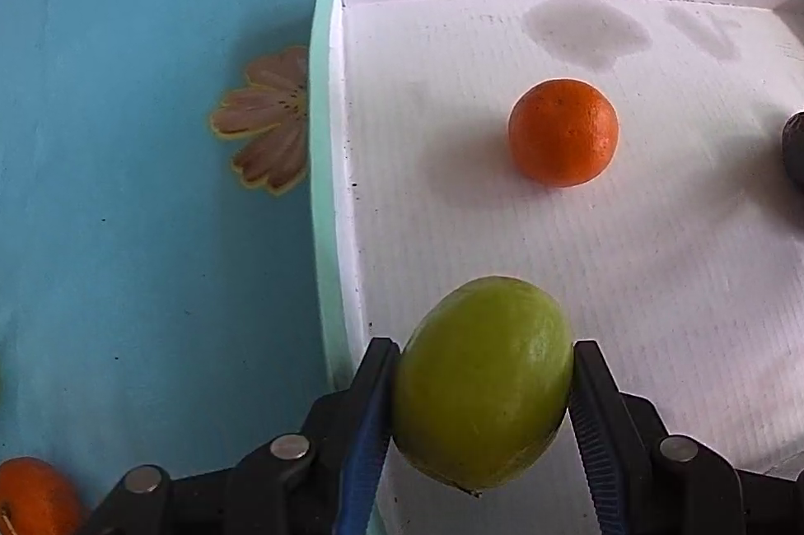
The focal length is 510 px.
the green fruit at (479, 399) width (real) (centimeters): 4
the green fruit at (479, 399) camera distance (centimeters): 9
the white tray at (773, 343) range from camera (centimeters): 16
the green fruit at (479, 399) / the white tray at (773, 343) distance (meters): 0.12
